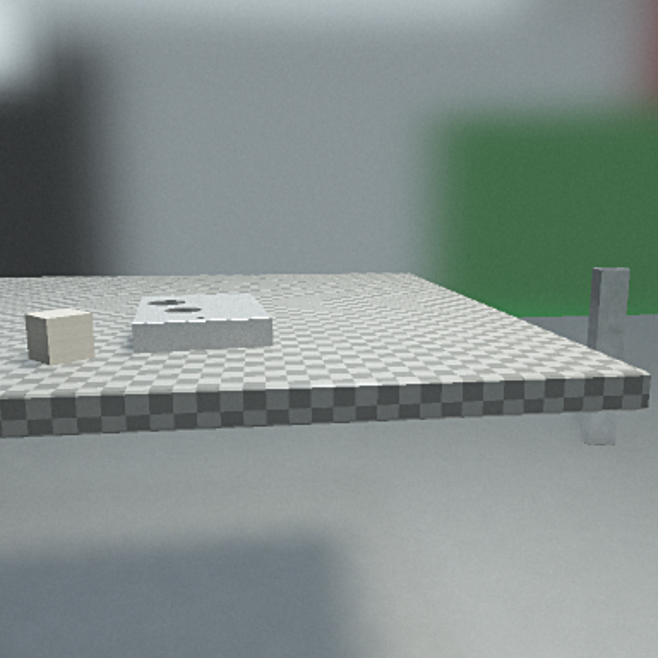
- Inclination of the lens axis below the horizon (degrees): 11°
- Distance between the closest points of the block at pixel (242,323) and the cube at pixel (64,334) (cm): 3 cm
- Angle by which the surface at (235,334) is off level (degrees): 90°
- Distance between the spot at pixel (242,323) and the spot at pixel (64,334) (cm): 15 cm
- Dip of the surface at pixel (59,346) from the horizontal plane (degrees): 90°
